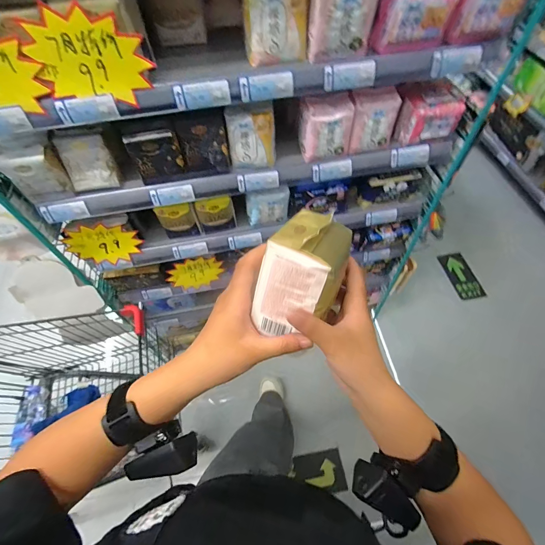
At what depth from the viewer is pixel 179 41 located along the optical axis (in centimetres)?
60.3

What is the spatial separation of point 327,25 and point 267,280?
460 millimetres

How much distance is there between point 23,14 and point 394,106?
0.64 meters

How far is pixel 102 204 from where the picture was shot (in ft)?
2.21

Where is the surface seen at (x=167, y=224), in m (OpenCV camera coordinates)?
(-0.269, -0.121, 0.783)

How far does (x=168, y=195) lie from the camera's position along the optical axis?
2.233ft

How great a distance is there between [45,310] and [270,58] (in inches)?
33.29

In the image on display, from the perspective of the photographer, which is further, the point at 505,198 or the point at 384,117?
the point at 505,198

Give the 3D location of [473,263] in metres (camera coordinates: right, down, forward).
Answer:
(1.487, -0.070, 2.272)

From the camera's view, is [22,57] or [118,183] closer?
[22,57]

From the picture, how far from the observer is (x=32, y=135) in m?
0.61

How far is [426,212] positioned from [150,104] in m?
0.78

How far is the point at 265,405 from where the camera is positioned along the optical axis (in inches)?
49.67

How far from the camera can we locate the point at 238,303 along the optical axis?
0.28 meters

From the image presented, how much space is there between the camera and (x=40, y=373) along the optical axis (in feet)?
3.34

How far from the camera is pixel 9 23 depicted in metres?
0.44

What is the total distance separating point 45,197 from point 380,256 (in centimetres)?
98.2

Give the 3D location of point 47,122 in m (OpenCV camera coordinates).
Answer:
(-0.379, -0.253, 0.518)

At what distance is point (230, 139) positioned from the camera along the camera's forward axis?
0.64m

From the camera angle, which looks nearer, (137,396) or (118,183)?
(137,396)

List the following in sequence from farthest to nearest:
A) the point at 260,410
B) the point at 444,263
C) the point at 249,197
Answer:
1. the point at 444,263
2. the point at 260,410
3. the point at 249,197

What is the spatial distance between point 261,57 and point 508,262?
221.1 cm

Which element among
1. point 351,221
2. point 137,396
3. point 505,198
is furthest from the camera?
point 505,198
